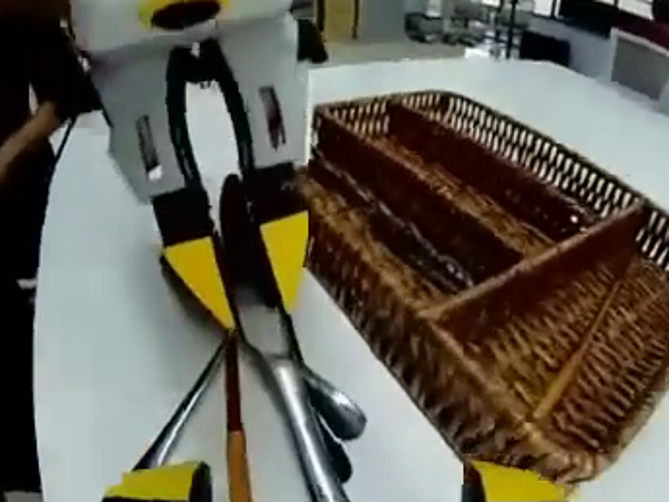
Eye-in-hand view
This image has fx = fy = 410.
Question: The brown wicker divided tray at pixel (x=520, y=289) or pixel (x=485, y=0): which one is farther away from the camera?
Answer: pixel (x=485, y=0)

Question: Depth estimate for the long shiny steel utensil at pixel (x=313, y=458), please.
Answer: 0.154 m

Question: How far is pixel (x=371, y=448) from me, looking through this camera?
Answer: 0.165 m

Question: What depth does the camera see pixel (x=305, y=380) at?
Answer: 0.185 m

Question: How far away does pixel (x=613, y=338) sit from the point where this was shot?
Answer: 0.211 m

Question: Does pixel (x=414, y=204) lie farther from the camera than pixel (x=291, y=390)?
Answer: yep

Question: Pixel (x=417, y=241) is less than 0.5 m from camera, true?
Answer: yep

